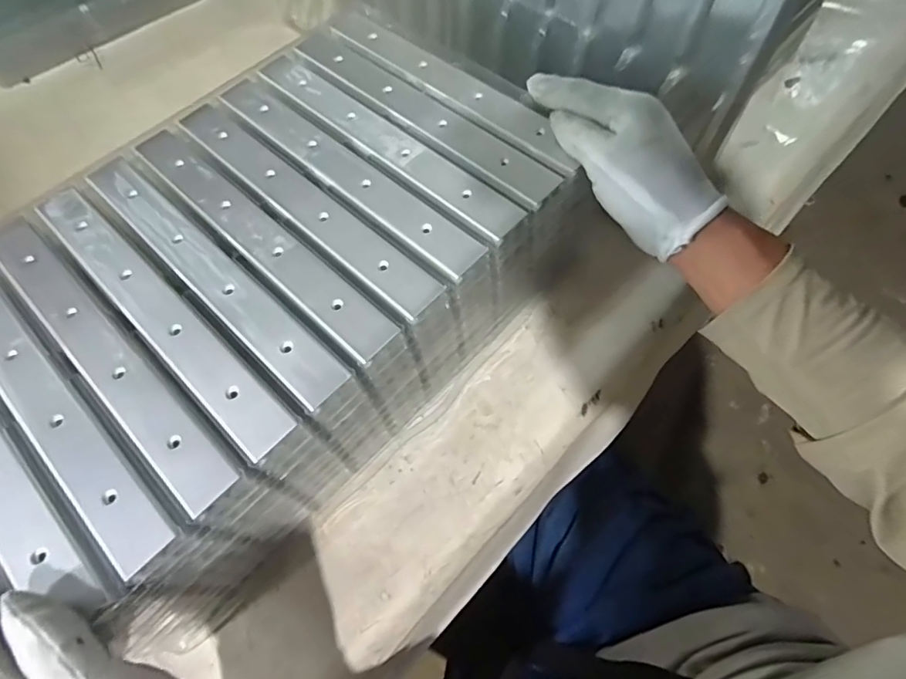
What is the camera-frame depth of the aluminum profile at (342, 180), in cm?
35.5
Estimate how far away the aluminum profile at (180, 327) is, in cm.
30.6
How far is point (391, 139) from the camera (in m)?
0.360
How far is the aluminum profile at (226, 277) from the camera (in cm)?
31.9
